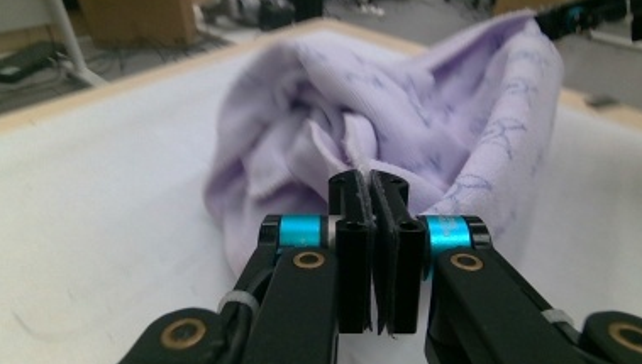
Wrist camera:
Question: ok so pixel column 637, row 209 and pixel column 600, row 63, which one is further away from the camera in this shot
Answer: pixel column 600, row 63

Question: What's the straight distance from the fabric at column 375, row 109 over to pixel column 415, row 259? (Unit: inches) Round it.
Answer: 4

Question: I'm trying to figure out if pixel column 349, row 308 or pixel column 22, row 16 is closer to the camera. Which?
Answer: pixel column 349, row 308

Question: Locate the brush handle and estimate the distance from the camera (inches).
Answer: not in this picture

